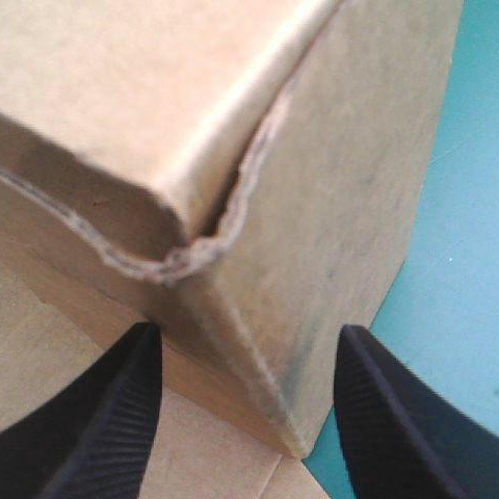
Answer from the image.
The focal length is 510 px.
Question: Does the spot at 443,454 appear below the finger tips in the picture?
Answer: yes

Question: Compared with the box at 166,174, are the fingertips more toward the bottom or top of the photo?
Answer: bottom

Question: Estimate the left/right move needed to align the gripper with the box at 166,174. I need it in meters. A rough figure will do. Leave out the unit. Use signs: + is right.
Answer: -0.01

